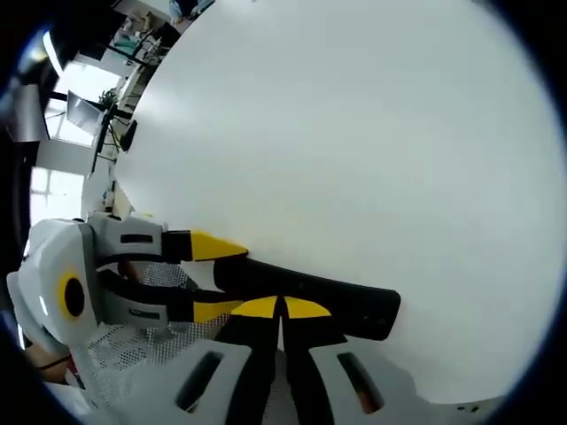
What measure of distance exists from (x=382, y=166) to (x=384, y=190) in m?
0.02

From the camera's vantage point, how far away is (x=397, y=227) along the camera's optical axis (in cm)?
11.3

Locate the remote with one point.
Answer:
[354,305]

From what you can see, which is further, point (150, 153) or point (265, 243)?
point (150, 153)

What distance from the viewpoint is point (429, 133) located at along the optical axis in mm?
102

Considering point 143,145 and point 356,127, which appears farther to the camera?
point 143,145

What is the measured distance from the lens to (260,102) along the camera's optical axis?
177 millimetres

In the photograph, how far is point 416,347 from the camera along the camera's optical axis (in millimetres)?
90

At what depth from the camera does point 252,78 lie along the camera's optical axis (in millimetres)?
187

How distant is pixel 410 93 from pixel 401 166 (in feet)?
0.24

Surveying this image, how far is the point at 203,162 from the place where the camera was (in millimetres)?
200

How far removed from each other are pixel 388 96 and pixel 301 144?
0.298ft

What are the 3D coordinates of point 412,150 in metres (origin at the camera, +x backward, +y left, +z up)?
(-0.110, -0.097, 0.048)

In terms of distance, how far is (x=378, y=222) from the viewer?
0.392ft

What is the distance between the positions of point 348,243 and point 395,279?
0.04 m

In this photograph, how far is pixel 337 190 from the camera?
0.14 m

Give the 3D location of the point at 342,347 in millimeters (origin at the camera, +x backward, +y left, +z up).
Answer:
(-55, -23, -50)

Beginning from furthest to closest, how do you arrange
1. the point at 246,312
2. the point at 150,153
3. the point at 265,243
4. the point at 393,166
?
the point at 150,153 > the point at 265,243 > the point at 393,166 > the point at 246,312
